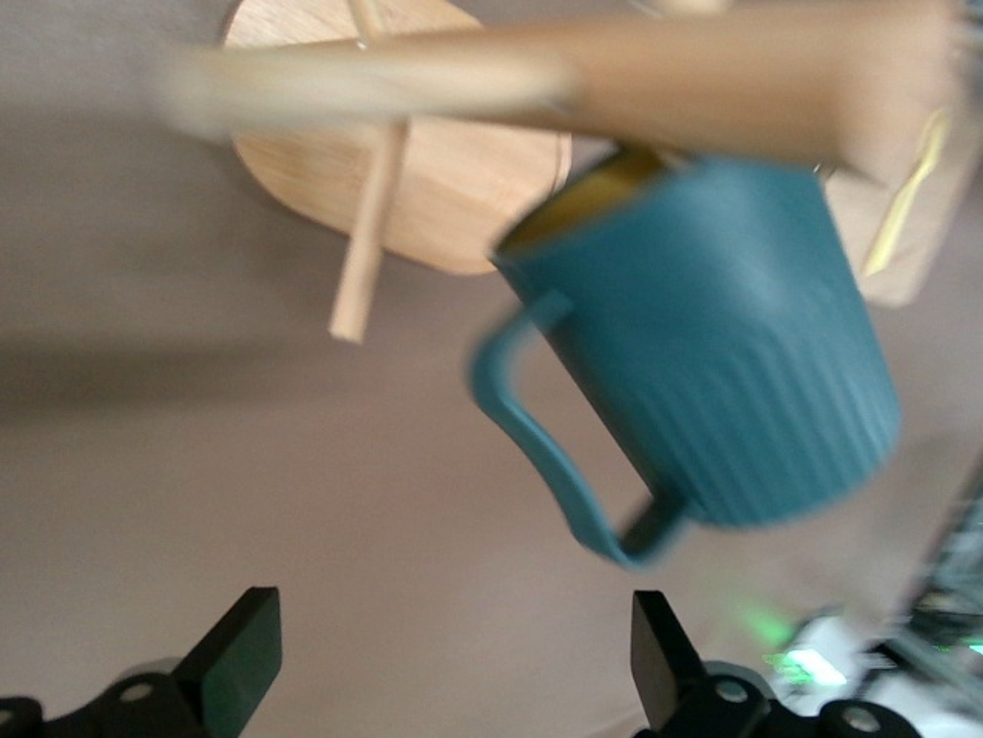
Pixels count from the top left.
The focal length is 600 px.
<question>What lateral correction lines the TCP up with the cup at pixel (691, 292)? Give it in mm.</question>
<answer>right 55 millimeters</answer>
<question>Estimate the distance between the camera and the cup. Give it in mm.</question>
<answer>135 millimeters</answer>
